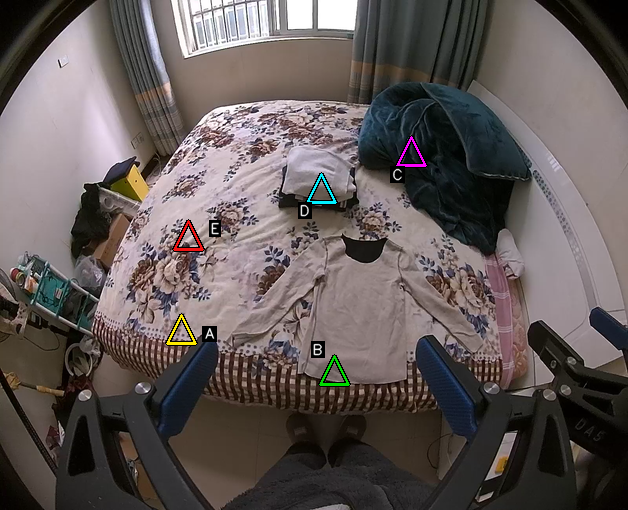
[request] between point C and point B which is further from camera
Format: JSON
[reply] {"value": "point C"}
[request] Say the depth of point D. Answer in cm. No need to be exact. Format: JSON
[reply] {"value_cm": 58}
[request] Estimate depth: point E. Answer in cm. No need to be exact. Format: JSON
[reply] {"value_cm": 59}
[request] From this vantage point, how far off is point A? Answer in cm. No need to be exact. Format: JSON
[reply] {"value_cm": 46}
